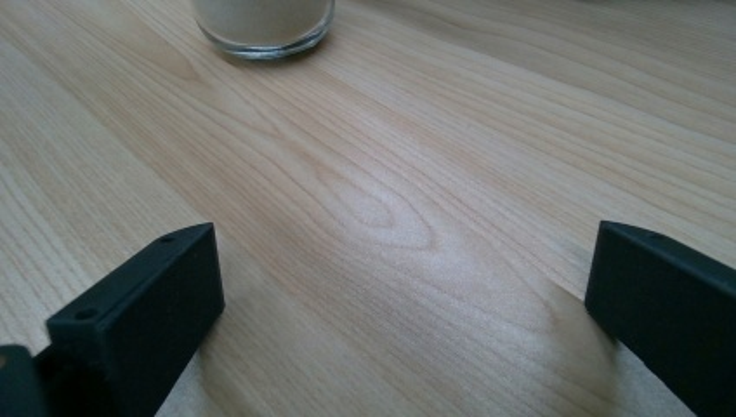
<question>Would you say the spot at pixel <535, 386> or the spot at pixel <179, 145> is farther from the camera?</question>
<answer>The spot at pixel <179, 145></answer>
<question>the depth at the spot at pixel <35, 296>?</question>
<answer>~71 mm</answer>
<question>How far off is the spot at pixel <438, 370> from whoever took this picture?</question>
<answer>~64 mm</answer>
